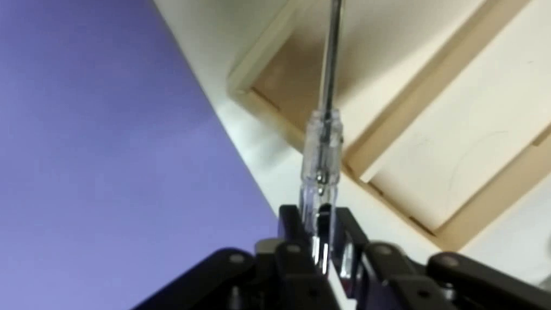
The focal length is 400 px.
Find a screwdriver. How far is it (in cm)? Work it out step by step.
Location: (321, 165)
Edge pixels: (306, 130), (342, 133)
Apparent span = √((342 − 306)² + (133 − 130)²) = 36 px
Physical span ≈ 1.5 cm
Depth = focal length × physical span / apparent span = 400 × 1.5 / 36 = 16.7 cm
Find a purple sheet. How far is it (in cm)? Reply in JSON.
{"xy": [75, 184], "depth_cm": 22.4}
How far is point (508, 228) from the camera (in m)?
0.285
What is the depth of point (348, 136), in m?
0.230
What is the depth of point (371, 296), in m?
0.118
